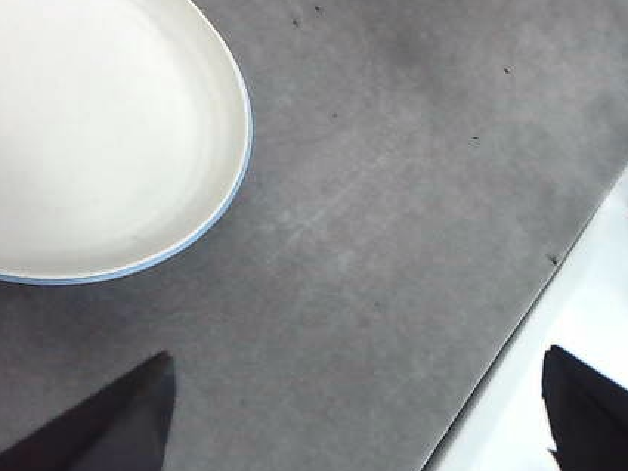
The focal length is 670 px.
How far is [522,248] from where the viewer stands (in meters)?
0.471

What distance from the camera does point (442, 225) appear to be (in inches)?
17.76

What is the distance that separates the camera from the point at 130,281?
0.361 metres

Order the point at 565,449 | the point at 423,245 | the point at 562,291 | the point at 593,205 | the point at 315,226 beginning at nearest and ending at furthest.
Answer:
the point at 565,449 → the point at 315,226 → the point at 423,245 → the point at 562,291 → the point at 593,205

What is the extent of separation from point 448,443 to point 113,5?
12.18 inches

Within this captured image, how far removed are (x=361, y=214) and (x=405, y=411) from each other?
4.86 inches

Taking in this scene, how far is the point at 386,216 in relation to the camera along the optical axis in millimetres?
436

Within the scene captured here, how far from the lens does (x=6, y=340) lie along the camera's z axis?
32.7cm

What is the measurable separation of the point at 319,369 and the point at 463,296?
0.116 meters

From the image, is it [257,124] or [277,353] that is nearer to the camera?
[277,353]

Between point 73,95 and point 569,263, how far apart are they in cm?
34.9

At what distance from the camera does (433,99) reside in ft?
1.606

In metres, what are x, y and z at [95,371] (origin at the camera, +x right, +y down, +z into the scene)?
(-0.105, 0.065, 0.337)

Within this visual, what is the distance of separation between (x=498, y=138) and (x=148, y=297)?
28.8 cm

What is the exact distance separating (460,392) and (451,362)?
0.060ft

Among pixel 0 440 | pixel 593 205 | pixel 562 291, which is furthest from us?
pixel 593 205

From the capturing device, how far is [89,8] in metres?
0.360

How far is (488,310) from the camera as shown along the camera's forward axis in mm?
440

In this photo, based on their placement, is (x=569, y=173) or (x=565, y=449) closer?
(x=565, y=449)

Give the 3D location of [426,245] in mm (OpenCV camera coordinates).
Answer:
(74, 7, 440)

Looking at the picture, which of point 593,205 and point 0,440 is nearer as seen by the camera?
point 0,440

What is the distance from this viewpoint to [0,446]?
31.0 centimetres

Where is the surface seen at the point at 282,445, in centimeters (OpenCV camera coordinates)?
(-1.6, 10.9, 35.8)
